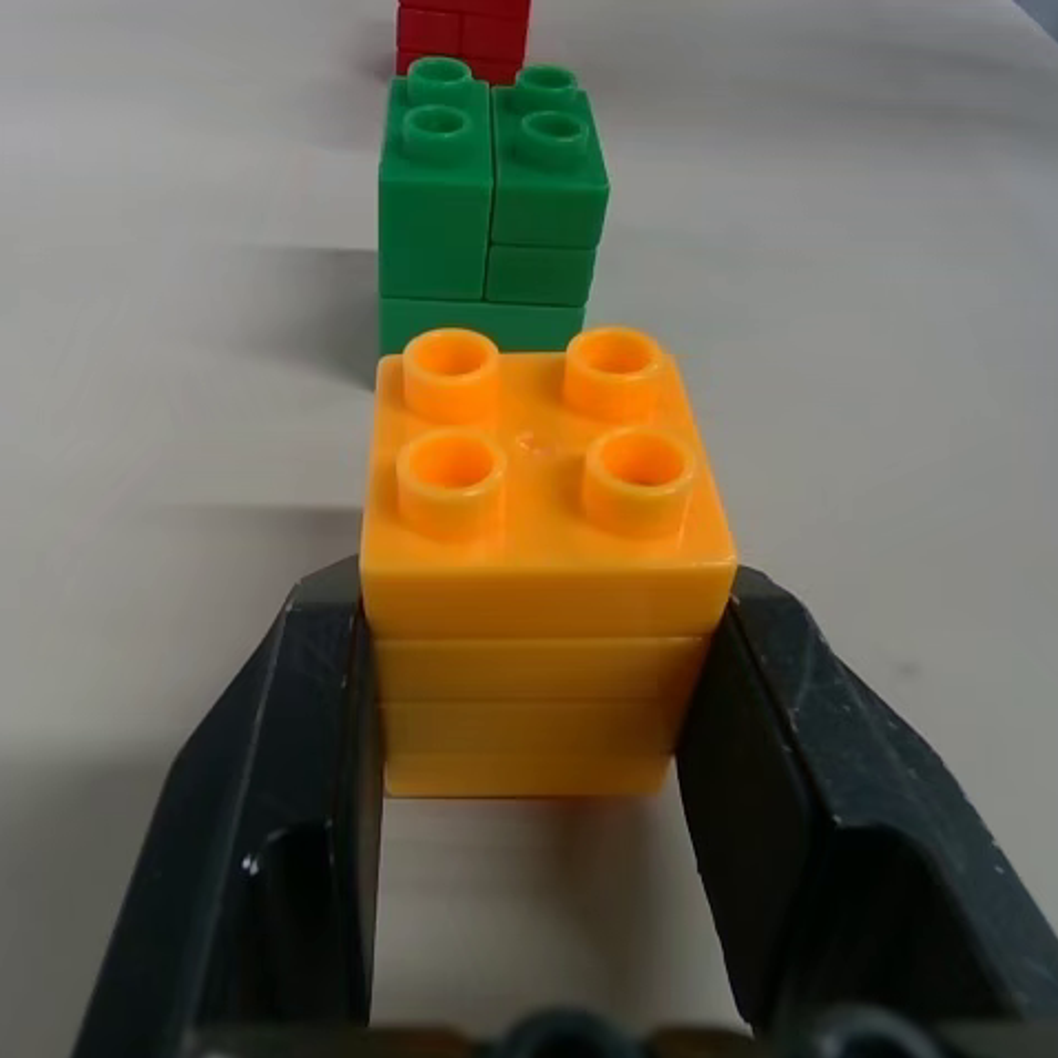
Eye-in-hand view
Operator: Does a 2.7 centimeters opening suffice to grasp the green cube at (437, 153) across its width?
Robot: Yep
